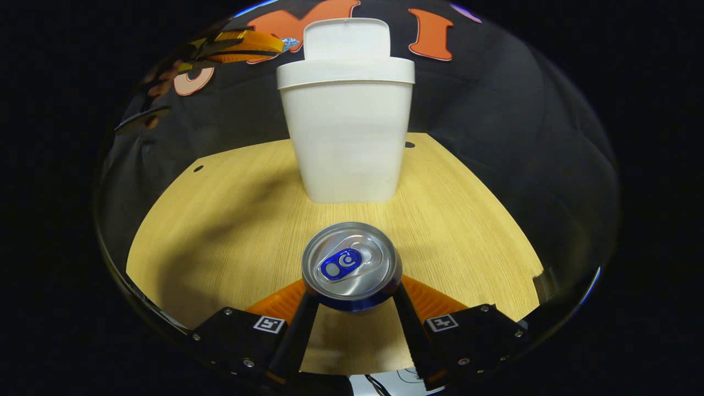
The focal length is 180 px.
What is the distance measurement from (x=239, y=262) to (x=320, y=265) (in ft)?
0.631

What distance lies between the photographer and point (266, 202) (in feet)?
0.990

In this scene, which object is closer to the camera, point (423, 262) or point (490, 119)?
point (423, 262)

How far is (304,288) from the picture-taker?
4.37 inches

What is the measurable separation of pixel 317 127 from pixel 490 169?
0.694 m

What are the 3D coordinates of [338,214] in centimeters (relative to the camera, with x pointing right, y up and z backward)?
(-2.3, -2.2, -27.8)

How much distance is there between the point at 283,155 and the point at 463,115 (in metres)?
0.659

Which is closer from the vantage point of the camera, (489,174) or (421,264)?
(421,264)

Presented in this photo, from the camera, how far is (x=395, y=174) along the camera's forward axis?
0.266 meters

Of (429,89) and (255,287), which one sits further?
(429,89)

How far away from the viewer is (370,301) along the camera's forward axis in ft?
0.263

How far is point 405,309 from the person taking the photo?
0.272 feet

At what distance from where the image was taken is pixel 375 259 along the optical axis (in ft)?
0.306

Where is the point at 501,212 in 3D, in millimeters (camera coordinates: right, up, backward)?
(308, -24, -269)

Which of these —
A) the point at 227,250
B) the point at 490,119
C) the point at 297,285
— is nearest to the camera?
the point at 297,285

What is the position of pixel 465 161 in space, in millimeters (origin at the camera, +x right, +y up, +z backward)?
(467, 194, -610)

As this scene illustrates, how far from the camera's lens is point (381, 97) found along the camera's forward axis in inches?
6.87

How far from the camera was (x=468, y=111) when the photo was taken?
0.470 meters

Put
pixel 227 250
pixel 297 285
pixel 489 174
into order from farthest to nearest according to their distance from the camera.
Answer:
pixel 489 174, pixel 227 250, pixel 297 285

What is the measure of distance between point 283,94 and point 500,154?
73.3 cm

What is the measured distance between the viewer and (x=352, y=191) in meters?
0.283

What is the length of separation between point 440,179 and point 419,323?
366 millimetres

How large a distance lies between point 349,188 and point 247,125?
0.497 metres
